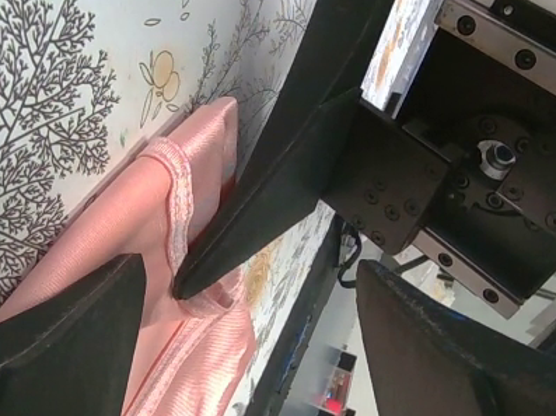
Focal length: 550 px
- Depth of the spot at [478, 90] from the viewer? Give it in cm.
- 18.0 centimetres
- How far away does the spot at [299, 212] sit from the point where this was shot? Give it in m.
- 0.213 metres
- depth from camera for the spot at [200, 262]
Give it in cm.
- 17.5 centimetres
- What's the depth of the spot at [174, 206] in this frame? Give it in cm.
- 15.0 centimetres
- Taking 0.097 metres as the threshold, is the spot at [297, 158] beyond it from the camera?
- yes
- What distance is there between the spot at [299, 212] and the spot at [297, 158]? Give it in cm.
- 3.7 centimetres
